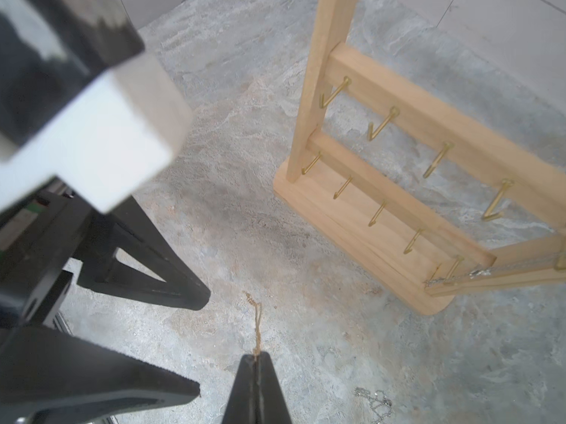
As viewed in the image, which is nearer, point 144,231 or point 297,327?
point 144,231

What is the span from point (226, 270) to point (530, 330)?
1.190ft

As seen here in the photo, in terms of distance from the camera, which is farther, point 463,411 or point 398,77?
point 463,411

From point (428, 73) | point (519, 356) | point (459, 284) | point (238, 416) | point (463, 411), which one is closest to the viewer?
point (238, 416)

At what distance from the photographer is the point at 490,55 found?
0.474 metres

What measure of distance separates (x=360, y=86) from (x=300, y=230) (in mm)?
188

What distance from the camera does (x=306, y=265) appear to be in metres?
0.328

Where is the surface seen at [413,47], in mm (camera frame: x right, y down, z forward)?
(217, -261, 470)

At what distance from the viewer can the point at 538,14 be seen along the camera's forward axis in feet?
1.350

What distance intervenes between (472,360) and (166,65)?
586mm

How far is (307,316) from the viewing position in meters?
0.307

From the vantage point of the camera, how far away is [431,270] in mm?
326

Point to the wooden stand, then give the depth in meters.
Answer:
[407, 115], 0.187 meters

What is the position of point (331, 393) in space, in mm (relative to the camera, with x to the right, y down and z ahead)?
(52, 189, 282)

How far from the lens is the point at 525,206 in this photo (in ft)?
0.588

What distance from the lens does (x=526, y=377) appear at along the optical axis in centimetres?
30.6

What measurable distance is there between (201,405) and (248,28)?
1.808 feet

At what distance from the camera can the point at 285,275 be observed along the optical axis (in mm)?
322
